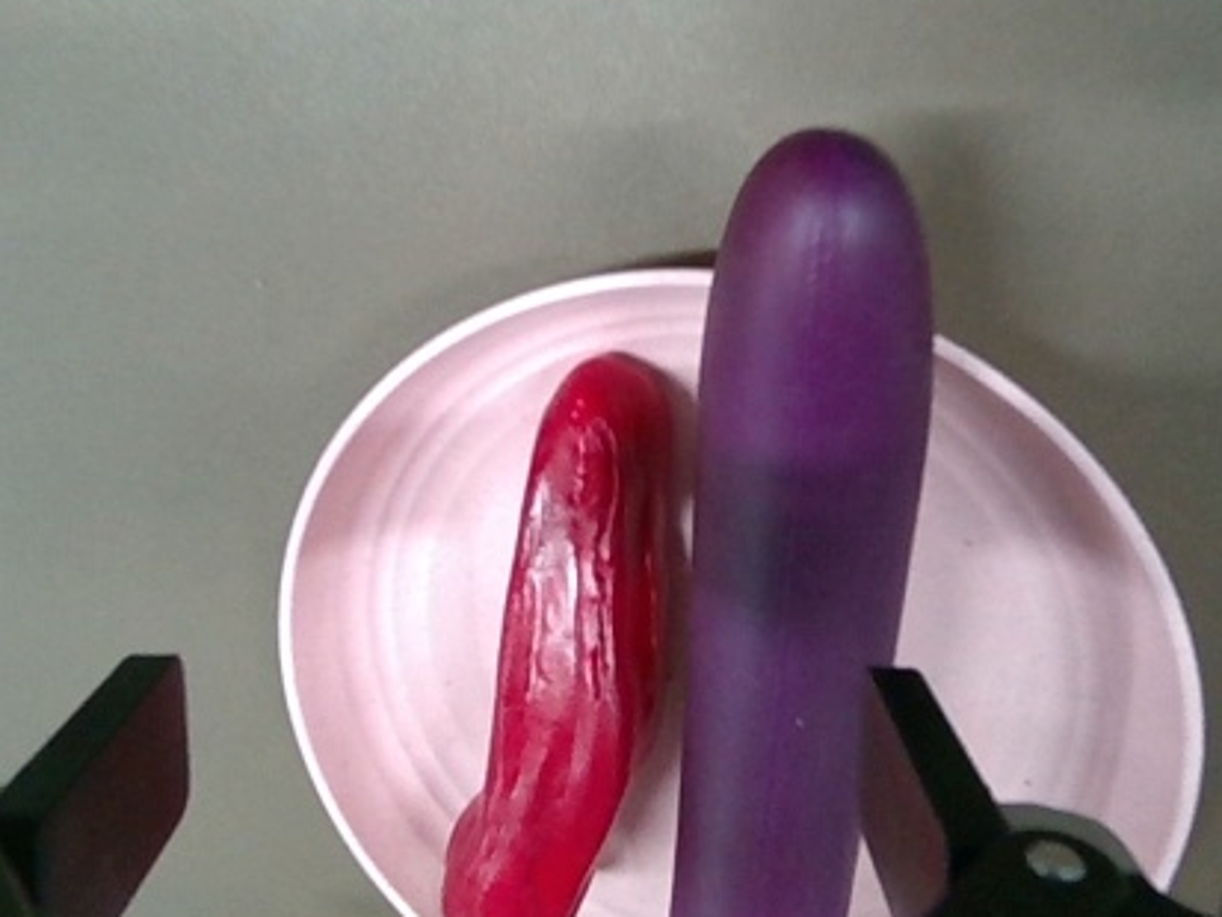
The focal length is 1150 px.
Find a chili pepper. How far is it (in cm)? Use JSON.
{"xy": [575, 646], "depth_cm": 23.7}
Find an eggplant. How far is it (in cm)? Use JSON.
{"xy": [797, 557], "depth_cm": 19.3}
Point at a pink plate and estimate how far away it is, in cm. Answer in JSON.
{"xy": [386, 587], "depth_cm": 27.4}
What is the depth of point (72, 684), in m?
0.33
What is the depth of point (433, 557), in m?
0.27
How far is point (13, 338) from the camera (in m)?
0.30
